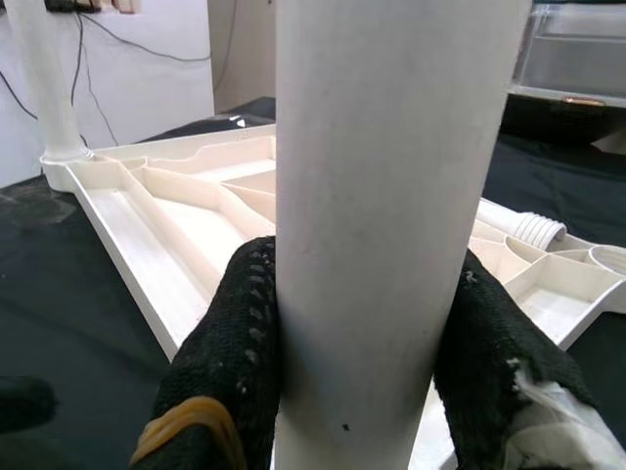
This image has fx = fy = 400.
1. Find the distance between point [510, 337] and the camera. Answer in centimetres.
approximately 6.1 cm
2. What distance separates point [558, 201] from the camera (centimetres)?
approximately 44.4 cm
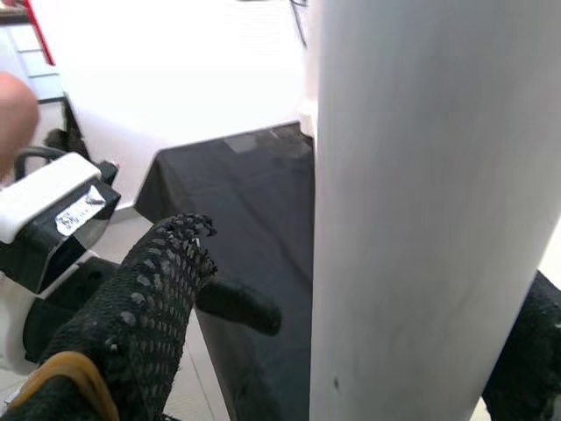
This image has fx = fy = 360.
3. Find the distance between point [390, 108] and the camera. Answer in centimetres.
approximately 4.7 cm
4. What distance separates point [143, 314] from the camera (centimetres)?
approximately 6.1 cm
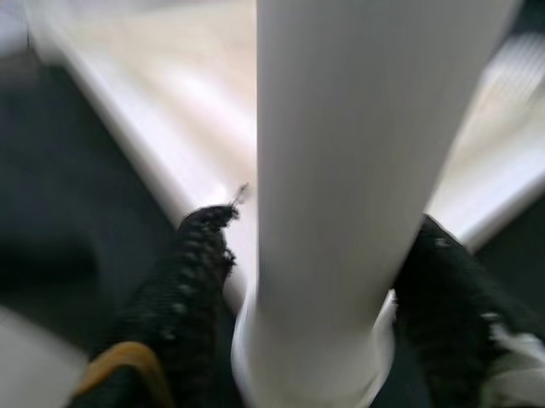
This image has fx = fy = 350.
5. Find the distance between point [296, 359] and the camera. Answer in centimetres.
approximately 8.8 cm
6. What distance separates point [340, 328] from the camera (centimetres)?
approximately 7.9 cm
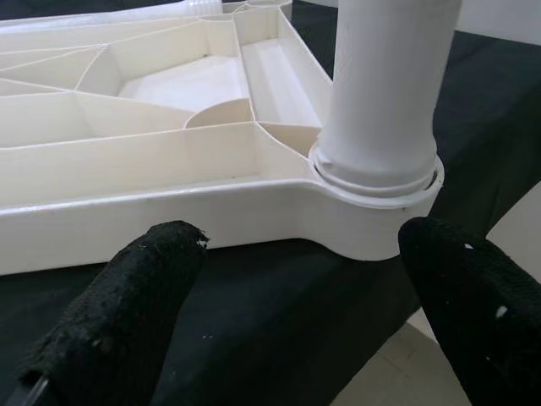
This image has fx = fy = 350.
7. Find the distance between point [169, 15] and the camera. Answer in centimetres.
approximately 28.8 cm
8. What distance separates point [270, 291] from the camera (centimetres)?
approximately 12.8 cm
